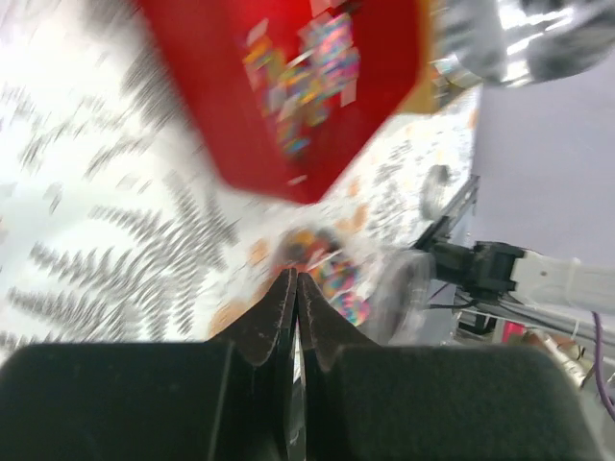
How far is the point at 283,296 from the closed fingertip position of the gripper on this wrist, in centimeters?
3.7

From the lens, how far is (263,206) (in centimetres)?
27.1

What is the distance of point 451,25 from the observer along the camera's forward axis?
0.181 metres

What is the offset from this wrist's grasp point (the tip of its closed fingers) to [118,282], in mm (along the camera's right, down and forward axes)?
(-92, 7, 43)

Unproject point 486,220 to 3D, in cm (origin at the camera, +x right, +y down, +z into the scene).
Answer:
(41.0, -3.0, 82.3)

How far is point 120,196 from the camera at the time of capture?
0.184 metres

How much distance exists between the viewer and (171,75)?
0.611ft

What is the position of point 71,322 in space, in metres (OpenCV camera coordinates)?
(-0.108, 0.042, 0.177)

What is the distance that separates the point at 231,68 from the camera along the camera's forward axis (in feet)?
0.519

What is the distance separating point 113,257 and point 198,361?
17.0 centimetres

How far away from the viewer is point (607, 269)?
1.399ft

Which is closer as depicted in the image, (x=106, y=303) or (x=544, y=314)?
(x=106, y=303)

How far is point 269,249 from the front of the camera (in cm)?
28.6

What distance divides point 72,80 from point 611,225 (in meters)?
0.859

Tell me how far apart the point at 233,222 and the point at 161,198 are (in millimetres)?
58

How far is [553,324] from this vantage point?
2.419 ft

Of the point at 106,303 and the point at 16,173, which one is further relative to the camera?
the point at 106,303

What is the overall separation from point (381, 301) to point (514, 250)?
36.2cm

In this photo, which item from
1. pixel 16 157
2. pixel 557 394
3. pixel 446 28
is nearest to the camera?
pixel 557 394

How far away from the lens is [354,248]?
1.017ft

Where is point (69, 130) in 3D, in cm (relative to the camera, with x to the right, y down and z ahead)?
(-9.8, -4.4, 15.9)

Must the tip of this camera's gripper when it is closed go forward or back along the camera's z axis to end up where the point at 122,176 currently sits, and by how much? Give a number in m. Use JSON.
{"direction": "forward", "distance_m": 0.033}

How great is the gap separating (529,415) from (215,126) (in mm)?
186

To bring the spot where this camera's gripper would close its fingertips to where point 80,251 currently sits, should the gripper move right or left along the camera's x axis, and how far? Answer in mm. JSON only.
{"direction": "left", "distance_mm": 101}

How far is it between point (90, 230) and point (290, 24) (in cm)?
18.0

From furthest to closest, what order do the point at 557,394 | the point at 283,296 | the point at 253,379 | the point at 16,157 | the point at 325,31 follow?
the point at 325,31, the point at 16,157, the point at 283,296, the point at 253,379, the point at 557,394

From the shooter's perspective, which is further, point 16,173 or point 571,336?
point 571,336
